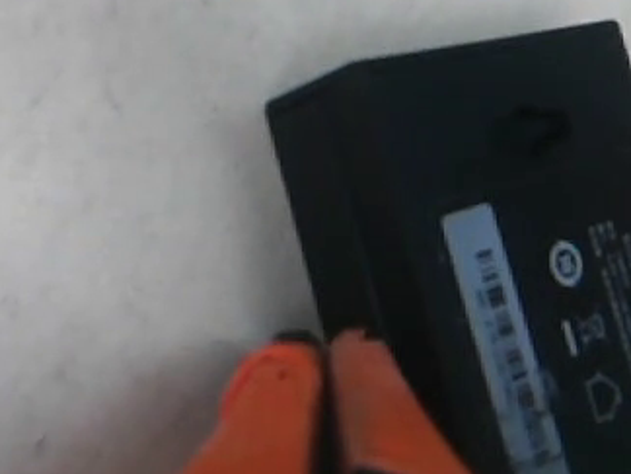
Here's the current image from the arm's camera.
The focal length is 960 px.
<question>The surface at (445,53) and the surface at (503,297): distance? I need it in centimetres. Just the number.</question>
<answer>3.0</answer>
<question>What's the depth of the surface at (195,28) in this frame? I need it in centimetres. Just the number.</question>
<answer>12.4</answer>
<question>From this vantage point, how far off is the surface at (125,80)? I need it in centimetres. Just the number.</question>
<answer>11.8</answer>
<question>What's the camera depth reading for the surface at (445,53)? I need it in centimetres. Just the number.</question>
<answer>11.4</answer>
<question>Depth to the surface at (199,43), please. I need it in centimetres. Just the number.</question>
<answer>12.5</answer>
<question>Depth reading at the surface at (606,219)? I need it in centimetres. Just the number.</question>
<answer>12.6</answer>
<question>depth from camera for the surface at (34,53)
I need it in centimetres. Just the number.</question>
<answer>11.2</answer>
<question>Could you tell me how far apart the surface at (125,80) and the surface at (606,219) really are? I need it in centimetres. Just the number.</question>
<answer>6.5</answer>
